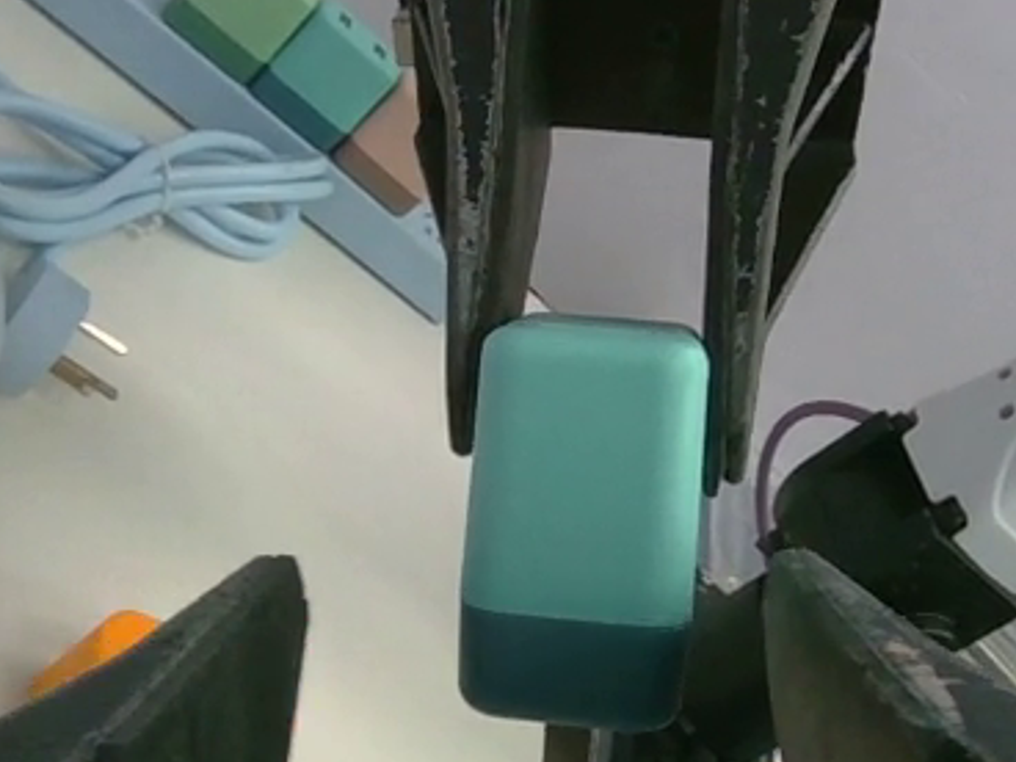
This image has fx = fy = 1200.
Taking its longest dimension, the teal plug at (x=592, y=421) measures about 5cm.
